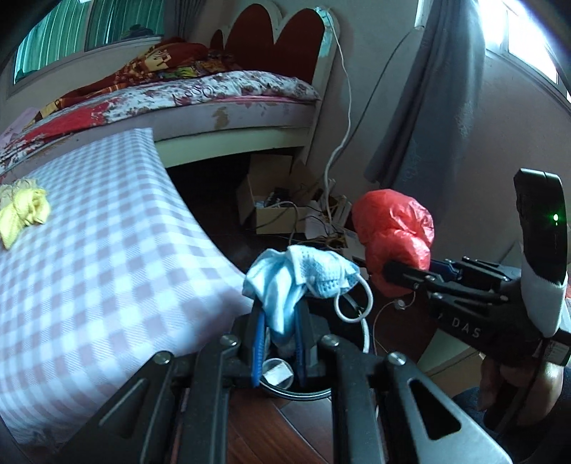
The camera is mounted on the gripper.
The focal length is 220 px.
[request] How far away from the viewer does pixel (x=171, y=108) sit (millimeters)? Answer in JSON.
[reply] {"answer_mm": 473}
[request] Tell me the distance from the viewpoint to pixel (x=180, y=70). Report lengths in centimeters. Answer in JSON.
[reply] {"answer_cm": 87.7}
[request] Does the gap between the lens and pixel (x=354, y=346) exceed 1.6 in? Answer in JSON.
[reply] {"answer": true}
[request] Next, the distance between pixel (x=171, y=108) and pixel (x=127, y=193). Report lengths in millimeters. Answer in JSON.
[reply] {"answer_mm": 433}
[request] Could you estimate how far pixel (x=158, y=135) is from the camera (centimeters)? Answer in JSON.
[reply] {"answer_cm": 50.2}
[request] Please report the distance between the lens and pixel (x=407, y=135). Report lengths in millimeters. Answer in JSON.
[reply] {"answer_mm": 474}
